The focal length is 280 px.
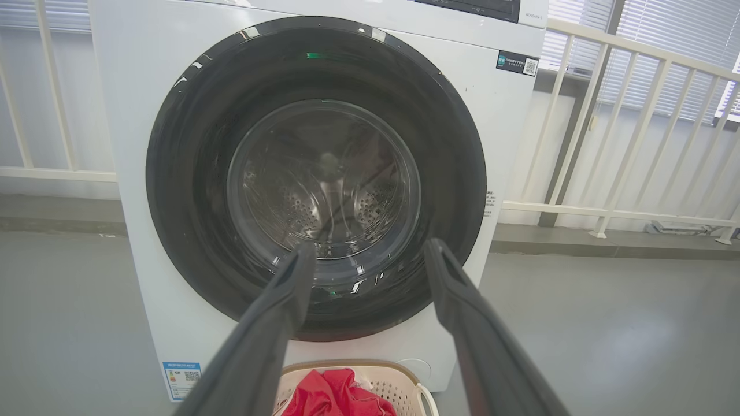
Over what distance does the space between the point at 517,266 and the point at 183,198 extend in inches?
57.95

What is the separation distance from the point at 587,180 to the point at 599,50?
26.55 inches

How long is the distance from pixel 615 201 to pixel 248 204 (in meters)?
1.970

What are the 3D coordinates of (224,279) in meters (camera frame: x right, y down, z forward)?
(-0.237, 0.094, 0.452)

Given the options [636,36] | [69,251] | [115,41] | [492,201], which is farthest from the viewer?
[636,36]

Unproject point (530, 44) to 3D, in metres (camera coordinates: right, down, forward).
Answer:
(0.238, -0.266, 0.408)

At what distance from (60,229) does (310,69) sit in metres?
1.243

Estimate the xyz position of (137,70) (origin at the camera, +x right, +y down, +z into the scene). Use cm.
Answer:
(-29.7, -19.3, 34.2)

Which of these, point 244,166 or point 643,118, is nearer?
point 244,166

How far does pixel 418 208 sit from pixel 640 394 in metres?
0.984

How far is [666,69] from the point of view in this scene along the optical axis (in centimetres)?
135.0

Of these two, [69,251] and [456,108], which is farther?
[69,251]

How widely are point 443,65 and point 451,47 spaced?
0.088 ft

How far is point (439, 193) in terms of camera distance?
18.08 inches

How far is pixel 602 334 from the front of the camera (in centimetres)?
105.2

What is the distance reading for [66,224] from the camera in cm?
99.1

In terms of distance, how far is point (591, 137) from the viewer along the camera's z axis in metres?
1.526

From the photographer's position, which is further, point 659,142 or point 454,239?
point 659,142

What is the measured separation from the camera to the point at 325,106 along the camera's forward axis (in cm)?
41.1

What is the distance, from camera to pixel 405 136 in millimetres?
430

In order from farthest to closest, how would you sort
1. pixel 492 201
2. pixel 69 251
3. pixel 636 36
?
pixel 636 36
pixel 69 251
pixel 492 201

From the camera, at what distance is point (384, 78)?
380mm

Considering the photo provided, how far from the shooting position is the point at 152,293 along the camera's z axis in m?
0.464
